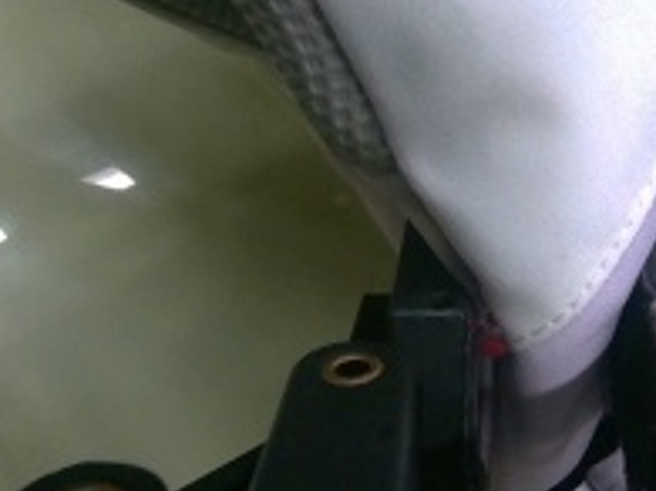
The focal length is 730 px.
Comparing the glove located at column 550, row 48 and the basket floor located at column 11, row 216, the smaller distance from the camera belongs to the glove.
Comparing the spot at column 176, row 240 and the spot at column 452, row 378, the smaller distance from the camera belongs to the spot at column 452, row 378.
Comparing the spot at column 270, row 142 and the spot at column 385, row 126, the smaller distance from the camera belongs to the spot at column 385, row 126.
